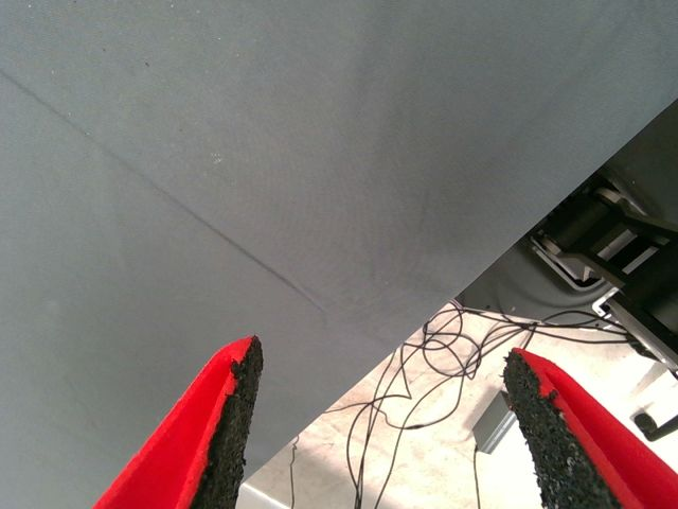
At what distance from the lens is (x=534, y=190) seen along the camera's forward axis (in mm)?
265

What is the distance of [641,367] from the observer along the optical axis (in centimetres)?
135.6

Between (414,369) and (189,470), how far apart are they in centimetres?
145.6

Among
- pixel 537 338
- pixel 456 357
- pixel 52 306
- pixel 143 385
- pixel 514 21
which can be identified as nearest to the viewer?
pixel 514 21

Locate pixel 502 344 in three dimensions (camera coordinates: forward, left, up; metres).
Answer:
(1.410, -0.538, -0.294)

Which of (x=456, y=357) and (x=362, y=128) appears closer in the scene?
(x=362, y=128)

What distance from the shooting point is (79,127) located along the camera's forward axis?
0.252 m

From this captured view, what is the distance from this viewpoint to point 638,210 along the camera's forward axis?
76.5cm

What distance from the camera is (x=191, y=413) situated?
0.233 ft

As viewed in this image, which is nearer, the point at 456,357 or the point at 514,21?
the point at 514,21

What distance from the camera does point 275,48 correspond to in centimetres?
23.4

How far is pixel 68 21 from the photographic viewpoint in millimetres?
229

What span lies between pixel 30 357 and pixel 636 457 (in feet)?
1.313

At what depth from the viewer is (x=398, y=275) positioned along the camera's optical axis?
0.292 meters

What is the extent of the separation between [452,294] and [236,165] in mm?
173

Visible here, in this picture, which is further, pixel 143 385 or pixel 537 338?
pixel 537 338

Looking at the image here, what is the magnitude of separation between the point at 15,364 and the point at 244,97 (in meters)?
0.288

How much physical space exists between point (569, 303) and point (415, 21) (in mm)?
892

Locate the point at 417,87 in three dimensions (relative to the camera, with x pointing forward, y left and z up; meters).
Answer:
(0.242, -0.042, 0.101)

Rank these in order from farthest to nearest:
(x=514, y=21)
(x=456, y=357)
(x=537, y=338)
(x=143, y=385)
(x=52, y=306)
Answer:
(x=456, y=357)
(x=537, y=338)
(x=143, y=385)
(x=52, y=306)
(x=514, y=21)

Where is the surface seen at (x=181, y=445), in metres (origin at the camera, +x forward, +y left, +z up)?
(0.066, 0.027, -0.030)

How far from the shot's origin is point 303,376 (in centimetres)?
33.0
